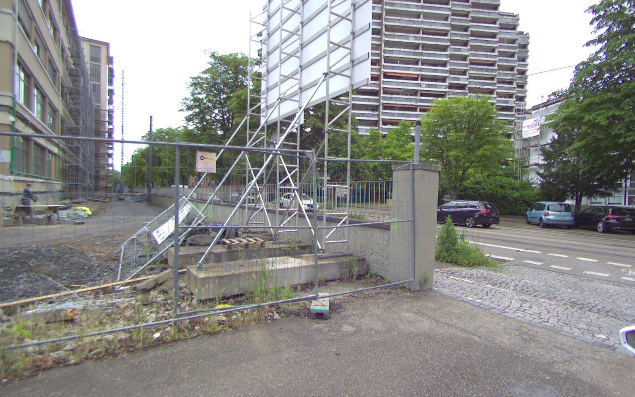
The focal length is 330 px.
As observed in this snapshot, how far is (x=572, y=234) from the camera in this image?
1451 cm

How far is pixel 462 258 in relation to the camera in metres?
8.11

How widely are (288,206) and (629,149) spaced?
24.2 m

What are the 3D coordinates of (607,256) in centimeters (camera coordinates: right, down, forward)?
(835, 155, 946)

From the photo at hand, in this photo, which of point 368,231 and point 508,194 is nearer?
point 368,231

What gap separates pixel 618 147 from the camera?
20554 mm

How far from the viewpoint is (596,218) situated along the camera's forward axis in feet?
58.8

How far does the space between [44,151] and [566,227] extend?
38.6m

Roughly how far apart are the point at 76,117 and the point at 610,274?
5327 cm

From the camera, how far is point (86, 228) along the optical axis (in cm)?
1244

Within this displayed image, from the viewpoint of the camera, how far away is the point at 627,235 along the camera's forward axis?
15788mm

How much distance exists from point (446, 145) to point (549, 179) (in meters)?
8.16

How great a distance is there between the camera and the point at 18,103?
19218mm

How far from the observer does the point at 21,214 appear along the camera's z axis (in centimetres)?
1445

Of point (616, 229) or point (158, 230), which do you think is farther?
point (616, 229)

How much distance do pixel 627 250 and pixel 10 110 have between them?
1120 inches

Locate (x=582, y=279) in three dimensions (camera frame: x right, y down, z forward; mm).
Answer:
(5598, 1612, 6952)

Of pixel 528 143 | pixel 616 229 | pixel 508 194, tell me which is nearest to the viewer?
pixel 616 229

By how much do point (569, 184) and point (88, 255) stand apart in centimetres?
2879

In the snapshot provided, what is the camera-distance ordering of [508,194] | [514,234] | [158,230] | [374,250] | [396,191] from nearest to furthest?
[396,191]
[374,250]
[158,230]
[514,234]
[508,194]

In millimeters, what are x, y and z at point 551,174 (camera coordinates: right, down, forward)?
(17566, -1907, 24662)

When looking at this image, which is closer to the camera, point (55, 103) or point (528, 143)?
point (55, 103)

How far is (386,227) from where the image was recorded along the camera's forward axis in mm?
5668
